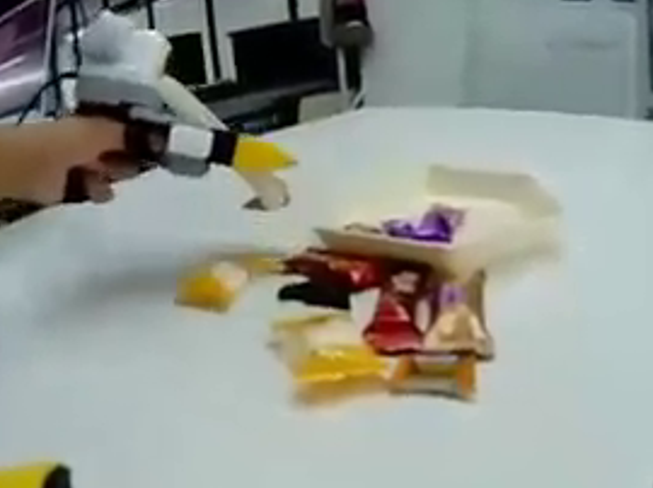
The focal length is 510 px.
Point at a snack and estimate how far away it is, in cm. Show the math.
Pixel: (446, 375)
Edges: (394, 369), (476, 378)
Apparent size = √((476 - 394)² + (378 - 369)²) = 82 px
Real size ≈ 4.2 cm
Distance = focal length × real size / apparent size = 510 × 4.2 / 82 = 26.1 cm
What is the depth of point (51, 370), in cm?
29.0
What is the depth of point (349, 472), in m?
0.203
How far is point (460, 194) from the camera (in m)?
0.511
